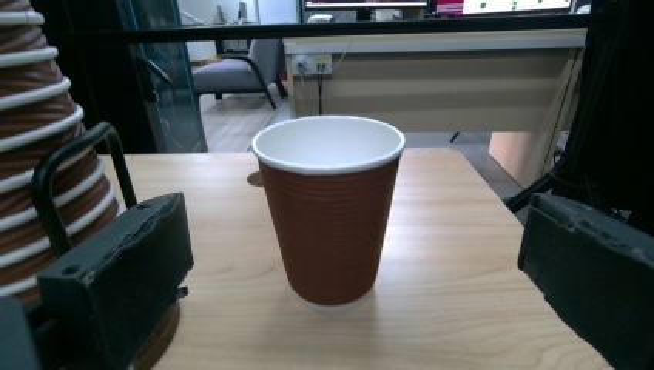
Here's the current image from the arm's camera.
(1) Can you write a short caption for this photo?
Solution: A brown paper cup with a white interior stands on a light wooden table between two dark gripper fingers.
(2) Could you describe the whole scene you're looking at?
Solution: A brown ribbed paper cup stands on a light wood table, with my dark gripper fingers at either side and a tall stack of similar cups at the left edge. Behind the table there is an office-like area with a grey chair, a desk and the lower parts of some screens.
(3) How far off is the desk at (432, 79) from whoever took this picture? No need to be exact. Spell it out.
Solution: five feet
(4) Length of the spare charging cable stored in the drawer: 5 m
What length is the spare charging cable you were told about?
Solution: The spare charging cable is 5 m long.
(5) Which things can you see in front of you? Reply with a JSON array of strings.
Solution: ["brown paper cup", "stack of brown cups with white rims", "light wood table", "dark gripper fingers", "grey chair", "desk", "screens", "power outlets"]
